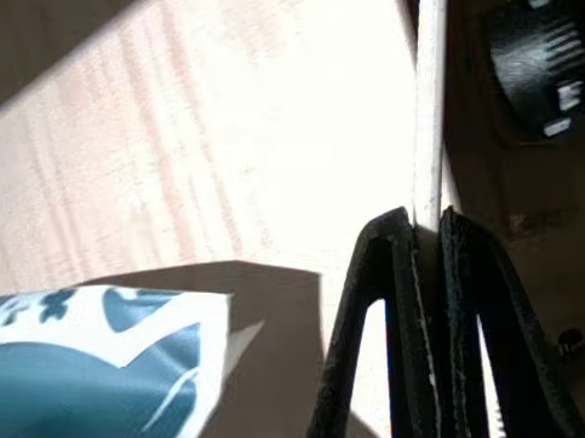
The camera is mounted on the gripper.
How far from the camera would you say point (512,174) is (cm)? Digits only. 19.6
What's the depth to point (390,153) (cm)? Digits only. 17.5
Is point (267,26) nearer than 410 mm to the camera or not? yep
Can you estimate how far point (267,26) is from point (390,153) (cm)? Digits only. 4.6
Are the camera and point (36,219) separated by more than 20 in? nope
